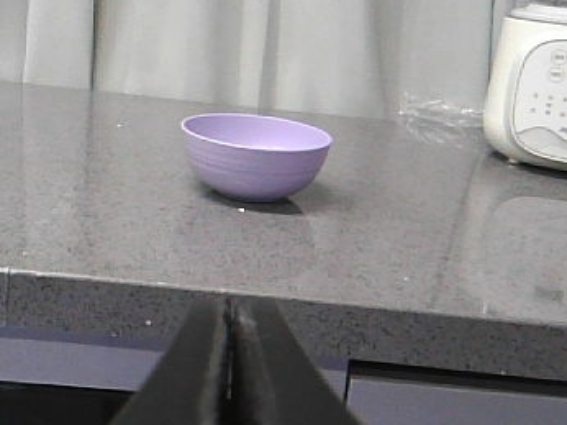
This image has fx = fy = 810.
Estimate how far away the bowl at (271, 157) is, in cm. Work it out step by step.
Real size ≈ 11.7 cm
Edges: (187, 157), (325, 157)
Size in pixels = 325 - 187 = 138 px
Distance from the camera = focal length × real size / size in pixels = 810 × 11.7 / 138 = 68.7 cm
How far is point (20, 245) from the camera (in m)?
0.562
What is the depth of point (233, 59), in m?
1.144
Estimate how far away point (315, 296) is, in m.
0.527
